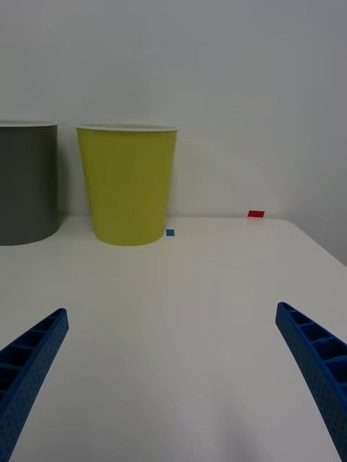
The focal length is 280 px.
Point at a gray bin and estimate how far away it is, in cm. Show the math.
Pixel: (26, 184)
Edges: (30, 123), (30, 242)
Apparent size = 242 - 123 = 119 px
True size ≈ 23.4 cm
Depth = focal length × true size / apparent size = 280 × 23.4 / 119 = 55.1 cm
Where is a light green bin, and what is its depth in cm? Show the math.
Pixel: (129, 184)
Edges: (85, 185), (171, 185)
Apparent size = 171 - 85 = 86 px
True size ≈ 17.6 cm
Depth = focal length × true size / apparent size = 280 × 17.6 / 86 = 57.3 cm
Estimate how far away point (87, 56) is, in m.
0.589
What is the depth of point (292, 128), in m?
0.684
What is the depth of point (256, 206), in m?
0.769
